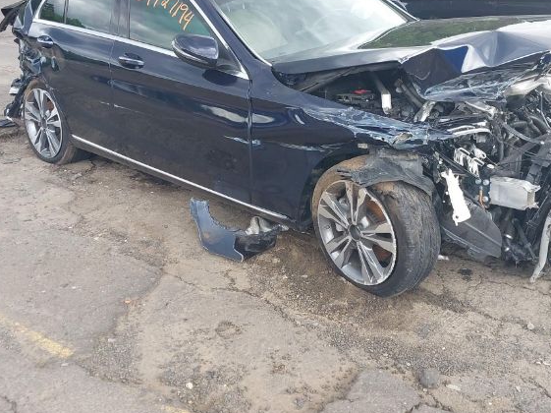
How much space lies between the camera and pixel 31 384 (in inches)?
129

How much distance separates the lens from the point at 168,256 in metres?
4.42

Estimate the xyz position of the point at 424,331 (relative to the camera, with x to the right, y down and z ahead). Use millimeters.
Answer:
(795, 665, 3477)

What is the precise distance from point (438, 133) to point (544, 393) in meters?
1.36

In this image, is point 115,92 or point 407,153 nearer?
point 407,153

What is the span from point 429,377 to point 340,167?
3.96 ft

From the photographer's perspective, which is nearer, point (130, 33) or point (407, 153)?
point (407, 153)

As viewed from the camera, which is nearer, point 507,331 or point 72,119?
point 507,331

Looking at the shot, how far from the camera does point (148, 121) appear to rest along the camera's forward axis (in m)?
4.70

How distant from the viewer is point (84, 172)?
19.4ft

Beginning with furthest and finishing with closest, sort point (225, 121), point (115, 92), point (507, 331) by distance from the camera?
1. point (115, 92)
2. point (225, 121)
3. point (507, 331)

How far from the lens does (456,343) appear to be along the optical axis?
3.37 m

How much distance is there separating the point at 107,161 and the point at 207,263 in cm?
226

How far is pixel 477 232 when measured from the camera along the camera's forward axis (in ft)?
11.6

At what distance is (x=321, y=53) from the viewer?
4049 millimetres

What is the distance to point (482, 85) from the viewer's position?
3.51 meters

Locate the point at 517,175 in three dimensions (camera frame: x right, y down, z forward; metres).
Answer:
(1.38, -0.18, 3.65)

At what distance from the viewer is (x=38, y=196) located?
216 inches

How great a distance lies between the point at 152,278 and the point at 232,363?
104cm

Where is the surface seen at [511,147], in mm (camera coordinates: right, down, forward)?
(1380, -341, 3743)

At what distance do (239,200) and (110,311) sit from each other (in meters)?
1.07

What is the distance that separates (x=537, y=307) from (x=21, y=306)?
2.97 meters

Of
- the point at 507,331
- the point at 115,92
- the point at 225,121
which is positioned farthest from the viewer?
the point at 115,92
